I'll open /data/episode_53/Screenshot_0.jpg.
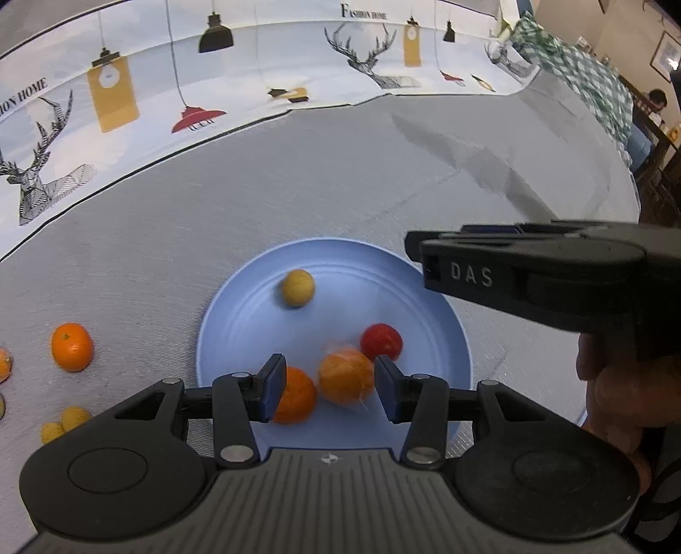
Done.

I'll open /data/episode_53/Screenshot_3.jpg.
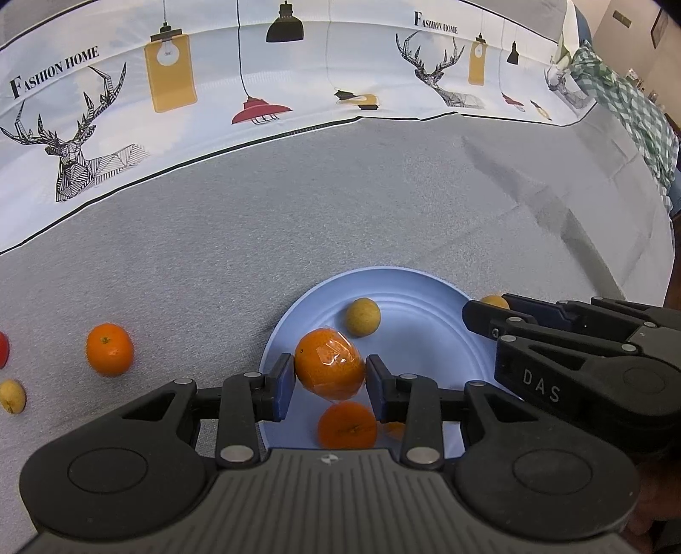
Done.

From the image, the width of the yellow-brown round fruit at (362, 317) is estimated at 2.8 cm.
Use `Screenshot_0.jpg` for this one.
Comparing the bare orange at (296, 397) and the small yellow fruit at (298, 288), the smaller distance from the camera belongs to the bare orange.
